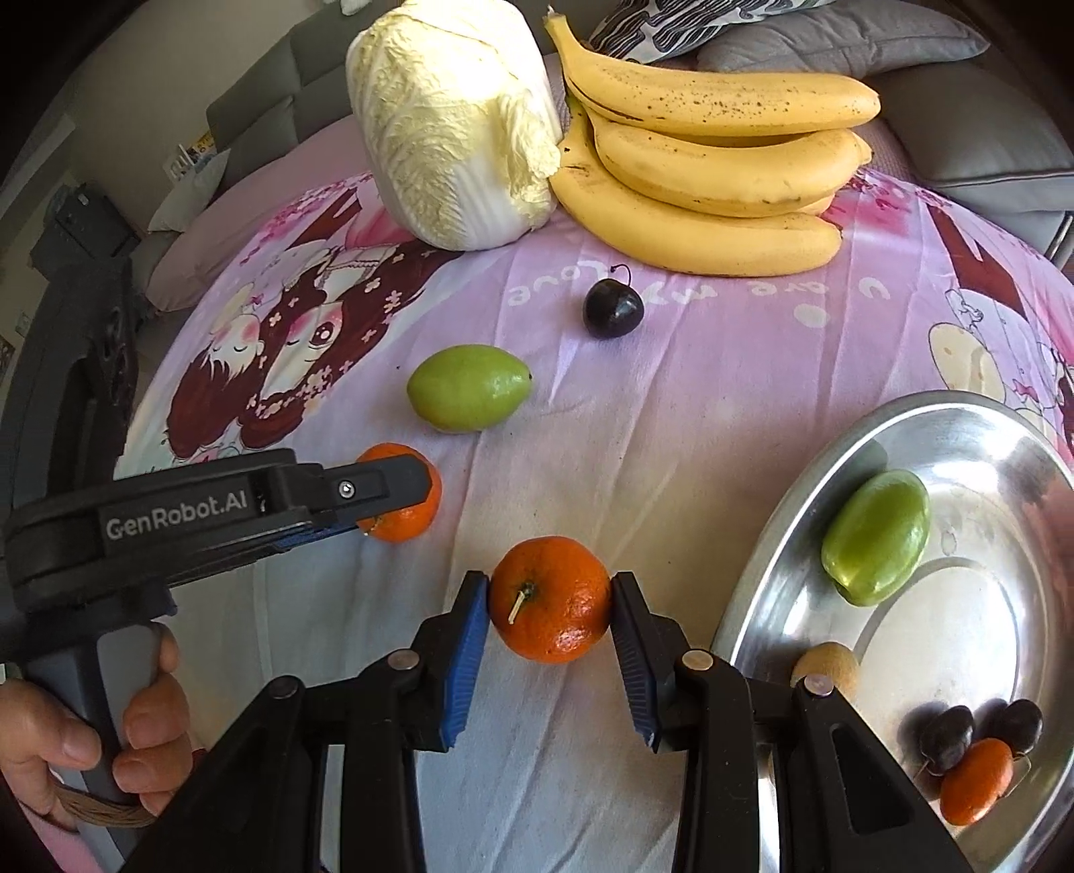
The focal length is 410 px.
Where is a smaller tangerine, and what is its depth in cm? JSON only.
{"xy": [401, 526], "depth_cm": 15.3}
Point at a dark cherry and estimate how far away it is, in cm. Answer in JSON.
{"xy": [613, 310], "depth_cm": 17.4}
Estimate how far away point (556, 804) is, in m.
0.116
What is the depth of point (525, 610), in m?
0.109
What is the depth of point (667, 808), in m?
0.105
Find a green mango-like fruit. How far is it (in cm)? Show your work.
Location: (464, 389)
Opposite edges: (415, 411), (523, 362)
Size in pixels = √((523 − 415)² + (411 − 362)²) = 119 px
Real size ≈ 5.0 cm
Depth = focal length × real size ÷ size in pixels = 410 × 5.0 ÷ 119 = 17.2 cm
